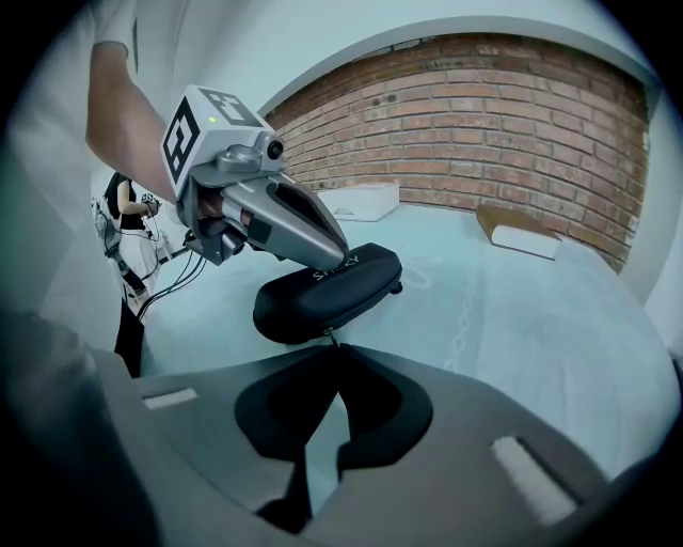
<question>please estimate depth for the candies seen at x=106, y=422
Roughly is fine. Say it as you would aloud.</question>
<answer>No candies visible.</answer>
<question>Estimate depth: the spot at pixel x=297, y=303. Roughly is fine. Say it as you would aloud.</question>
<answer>Five inches.</answer>
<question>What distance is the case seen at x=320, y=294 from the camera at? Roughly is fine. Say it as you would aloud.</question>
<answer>Five inches.</answer>
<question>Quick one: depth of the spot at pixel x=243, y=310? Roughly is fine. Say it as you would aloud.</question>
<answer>Seven inches.</answer>
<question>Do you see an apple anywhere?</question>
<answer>No.</answer>
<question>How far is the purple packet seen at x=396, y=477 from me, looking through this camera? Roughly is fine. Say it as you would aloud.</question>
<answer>Not found.</answer>
